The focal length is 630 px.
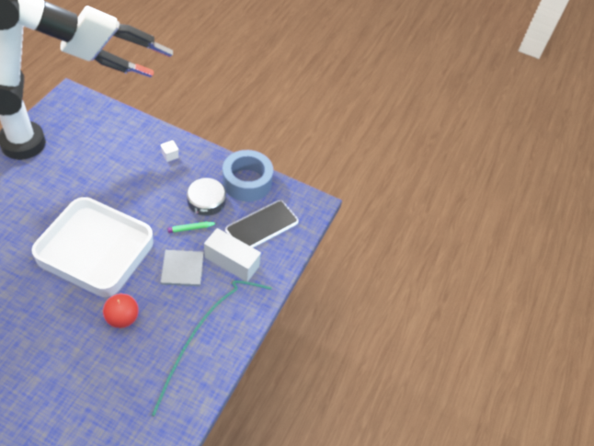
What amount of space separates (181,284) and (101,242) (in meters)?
0.20

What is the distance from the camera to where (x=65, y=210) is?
1320 mm

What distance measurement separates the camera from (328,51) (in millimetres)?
2712

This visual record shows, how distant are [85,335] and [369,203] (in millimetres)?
1260

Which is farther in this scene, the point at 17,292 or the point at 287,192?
the point at 287,192

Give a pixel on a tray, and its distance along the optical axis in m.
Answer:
[93,246], 1.310 m

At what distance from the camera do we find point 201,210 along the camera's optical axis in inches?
53.85

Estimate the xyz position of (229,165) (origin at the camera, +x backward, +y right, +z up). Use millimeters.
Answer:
(-1417, -151, 127)

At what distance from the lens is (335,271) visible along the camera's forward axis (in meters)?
2.06

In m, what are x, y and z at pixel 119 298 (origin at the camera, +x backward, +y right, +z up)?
(-1.186, -0.331, -0.141)

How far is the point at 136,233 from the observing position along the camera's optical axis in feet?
4.40

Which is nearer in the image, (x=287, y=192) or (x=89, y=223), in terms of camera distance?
(x=89, y=223)

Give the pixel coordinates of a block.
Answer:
[169,151]

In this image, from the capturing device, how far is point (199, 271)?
1294mm

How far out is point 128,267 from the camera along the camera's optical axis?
125.5cm

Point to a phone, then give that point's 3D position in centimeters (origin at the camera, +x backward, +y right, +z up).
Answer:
(263, 224), at (-138.0, -7.3, -0.4)

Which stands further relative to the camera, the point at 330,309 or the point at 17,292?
the point at 330,309

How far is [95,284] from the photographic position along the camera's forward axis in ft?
4.02

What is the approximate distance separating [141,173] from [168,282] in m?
0.30

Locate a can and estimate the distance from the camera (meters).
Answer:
[206, 197], 1.375 meters

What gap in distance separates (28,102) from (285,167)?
987 millimetres
